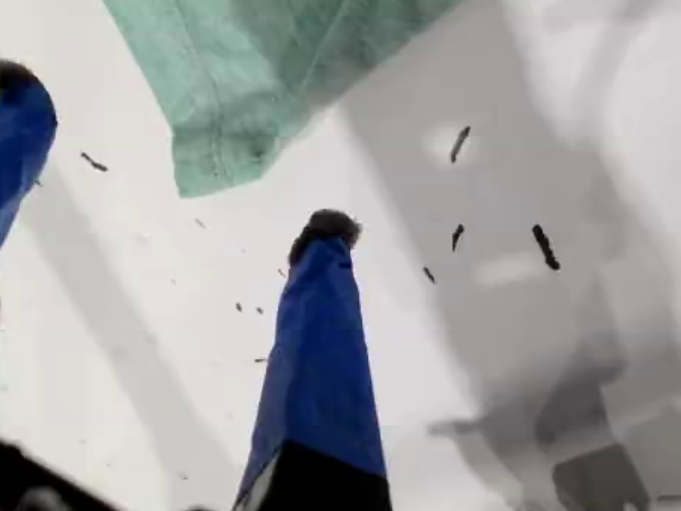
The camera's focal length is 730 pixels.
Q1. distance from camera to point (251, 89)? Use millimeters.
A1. About 222 mm.

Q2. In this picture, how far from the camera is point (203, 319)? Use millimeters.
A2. About 280 mm.

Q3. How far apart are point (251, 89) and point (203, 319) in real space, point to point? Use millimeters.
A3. About 98 mm.

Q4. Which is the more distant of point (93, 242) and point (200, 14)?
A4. Point (93, 242).

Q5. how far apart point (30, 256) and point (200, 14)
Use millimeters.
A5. About 133 mm.

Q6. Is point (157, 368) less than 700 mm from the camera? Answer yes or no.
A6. Yes.

